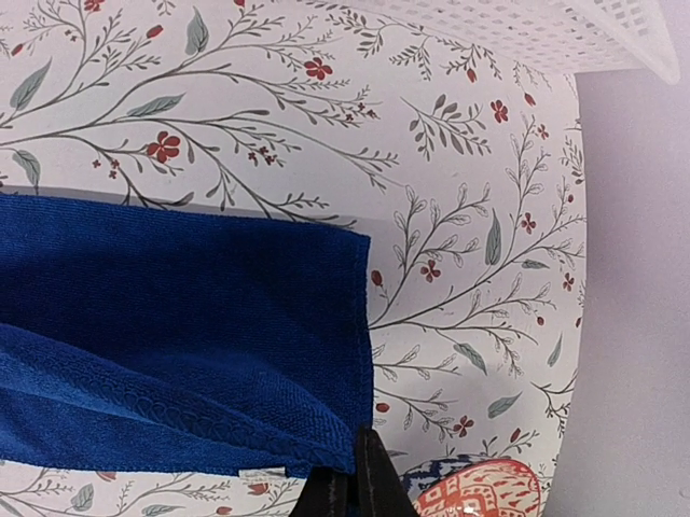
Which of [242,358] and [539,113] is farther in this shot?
[539,113]

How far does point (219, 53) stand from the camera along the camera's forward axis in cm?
16.3

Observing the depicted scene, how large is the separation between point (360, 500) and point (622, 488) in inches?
12.82

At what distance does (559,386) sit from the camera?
0.239 m

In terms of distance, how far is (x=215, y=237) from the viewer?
0.160 metres

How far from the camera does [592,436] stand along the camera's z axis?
0.261 meters

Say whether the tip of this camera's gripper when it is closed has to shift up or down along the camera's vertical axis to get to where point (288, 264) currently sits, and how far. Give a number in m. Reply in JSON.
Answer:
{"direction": "up", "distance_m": 0.048}

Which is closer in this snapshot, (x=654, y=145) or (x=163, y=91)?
(x=163, y=91)

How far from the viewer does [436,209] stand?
0.664 ft

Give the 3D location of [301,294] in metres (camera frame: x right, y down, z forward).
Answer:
(-0.021, 0.018, 0.172)

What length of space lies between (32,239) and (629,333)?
0.417 metres

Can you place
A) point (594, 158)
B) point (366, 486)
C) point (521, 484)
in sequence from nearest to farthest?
1. point (366, 486)
2. point (521, 484)
3. point (594, 158)

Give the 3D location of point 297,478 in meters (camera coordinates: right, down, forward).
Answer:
(-0.027, 0.119, 0.170)

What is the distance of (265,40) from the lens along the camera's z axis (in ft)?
0.562

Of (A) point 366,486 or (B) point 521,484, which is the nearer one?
(A) point 366,486

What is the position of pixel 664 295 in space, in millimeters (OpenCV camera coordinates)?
(260, 32, 221)

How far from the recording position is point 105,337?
13.9 centimetres

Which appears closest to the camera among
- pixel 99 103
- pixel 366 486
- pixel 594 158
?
pixel 366 486

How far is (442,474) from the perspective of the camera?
0.142 meters

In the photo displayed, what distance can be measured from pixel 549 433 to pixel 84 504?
318 mm

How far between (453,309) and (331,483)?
153 mm

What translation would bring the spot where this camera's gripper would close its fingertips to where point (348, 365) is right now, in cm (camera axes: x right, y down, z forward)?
(0.0, 0.2, 8.3)

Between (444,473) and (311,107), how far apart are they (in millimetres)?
190

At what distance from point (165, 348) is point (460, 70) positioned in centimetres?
23.6

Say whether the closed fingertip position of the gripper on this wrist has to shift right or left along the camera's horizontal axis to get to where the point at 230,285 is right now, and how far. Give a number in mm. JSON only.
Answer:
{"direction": "left", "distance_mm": 54}

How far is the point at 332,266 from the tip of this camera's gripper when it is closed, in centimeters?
9.6

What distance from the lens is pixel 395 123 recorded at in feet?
0.641
